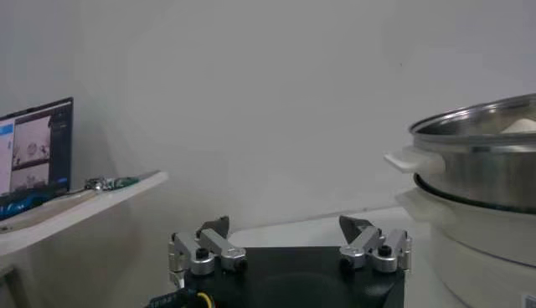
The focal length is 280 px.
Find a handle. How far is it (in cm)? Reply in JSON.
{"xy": [414, 161], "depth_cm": 31.6}
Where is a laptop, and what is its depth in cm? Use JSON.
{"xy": [36, 128], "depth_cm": 74.1}
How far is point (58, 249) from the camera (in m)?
0.95
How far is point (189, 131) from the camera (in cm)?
75.5
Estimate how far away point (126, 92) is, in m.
0.78
